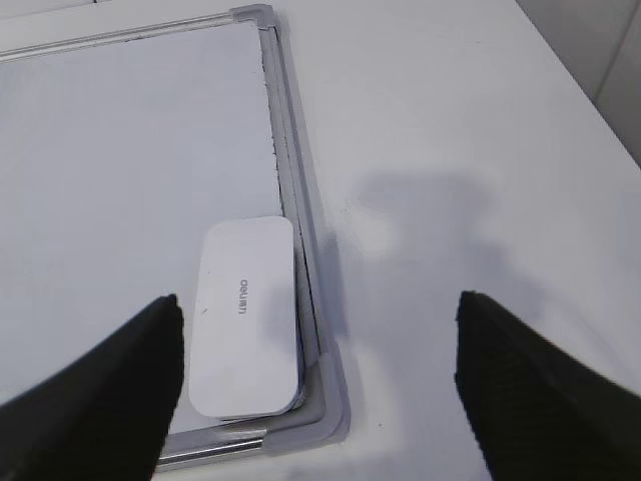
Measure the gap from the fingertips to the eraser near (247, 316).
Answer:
17.7 centimetres.
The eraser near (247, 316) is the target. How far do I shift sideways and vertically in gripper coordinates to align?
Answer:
Left: 3.9 centimetres, down: 9.7 centimetres.
